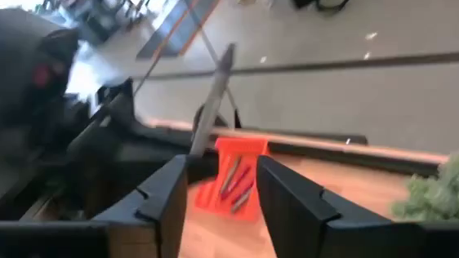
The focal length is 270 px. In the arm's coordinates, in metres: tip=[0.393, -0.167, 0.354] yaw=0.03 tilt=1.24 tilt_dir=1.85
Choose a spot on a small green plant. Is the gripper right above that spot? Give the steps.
Small green plant: pixel (433, 203)
Going straight down, the gripper lands: below the picture
Offset right in the picture ~ 0.091 m
Offset up in the picture ~ 0.056 m
Picture right, in the arm's axes = (cos(yaw), sin(yaw)) = (cos(0.03), sin(0.03)) = (1.000, 0.030)
Picture up, in the arm's axes = (-sin(yaw), cos(yaw)) = (-0.030, 1.000)
Move = offset right * picture right + offset up * picture up = 0.091 * (1.000, 0.030) + 0.056 * (-0.030, 1.000) = (0.089, 0.059) m
Target = tip + move = (0.393, -0.167) + (0.089, 0.059) = (0.482, -0.108) m
Distance to move = sqrt(0.089**2 + 0.059**2) = 0.107 m
Lined up (within 0.02 m)? 0.107 >= 0.02, so no
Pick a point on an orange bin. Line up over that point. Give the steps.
Orange bin: pixel (228, 195)
Going straight down, the gripper lands: below the picture
Offset right in the picture ~ -0.182 m
Offset up in the picture ~ 0.204 m
Picture right, in the arm's axes = (cos(yaw), sin(yaw)) = (cos(0.03), sin(0.03)) = (1.000, 0.030)
Picture up, in the arm's axes = (-sin(yaw), cos(yaw)) = (-0.030, 1.000)
Move = offset right * picture right + offset up * picture up = -0.182 * (1.000, 0.030) + 0.204 * (-0.030, 1.000) = (-0.188, 0.199) m
Target = tip + move = (0.393, -0.167) + (-0.188, 0.199) = (0.205, 0.032) m
Distance to move = sqrt((-0.188)**2 + 0.199**2) = 0.274 m
Lined up before the move (within 0.02 m)? 0.274 >= 0.02, so no
